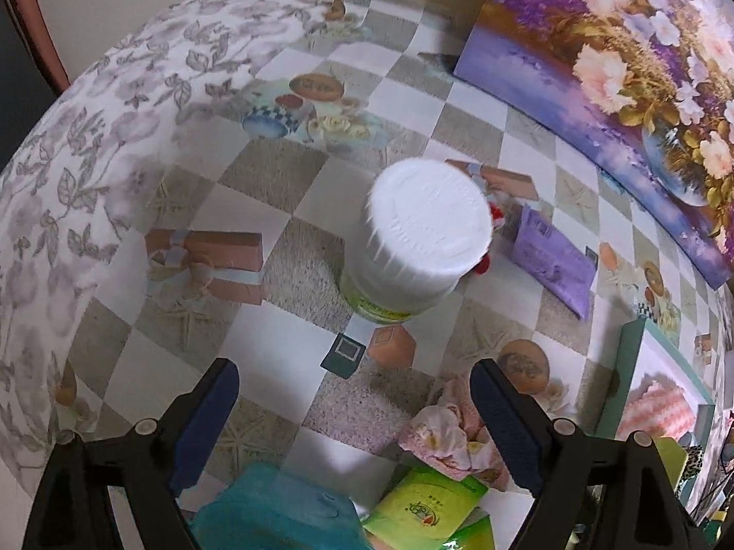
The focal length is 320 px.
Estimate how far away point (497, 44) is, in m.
0.237
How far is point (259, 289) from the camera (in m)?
0.199
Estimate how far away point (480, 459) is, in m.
0.135
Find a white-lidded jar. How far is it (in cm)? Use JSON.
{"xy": [423, 237], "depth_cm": 10.8}
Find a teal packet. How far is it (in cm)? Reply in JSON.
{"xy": [282, 534], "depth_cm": 8.6}
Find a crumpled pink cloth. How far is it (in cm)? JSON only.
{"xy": [449, 435], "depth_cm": 14.2}
